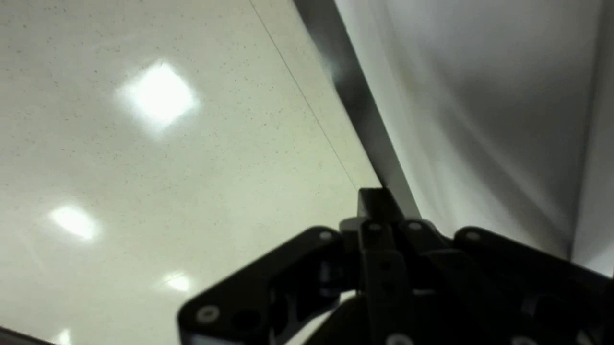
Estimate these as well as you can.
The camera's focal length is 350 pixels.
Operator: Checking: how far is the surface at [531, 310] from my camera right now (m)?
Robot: around 0.103 metres
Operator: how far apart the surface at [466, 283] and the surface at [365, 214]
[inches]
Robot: around 2.3 inches
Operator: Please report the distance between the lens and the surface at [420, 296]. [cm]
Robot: around 9.5 centimetres
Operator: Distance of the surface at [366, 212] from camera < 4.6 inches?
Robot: no
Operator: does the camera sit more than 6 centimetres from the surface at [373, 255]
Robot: yes
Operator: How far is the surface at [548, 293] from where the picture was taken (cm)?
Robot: around 10.0 centimetres
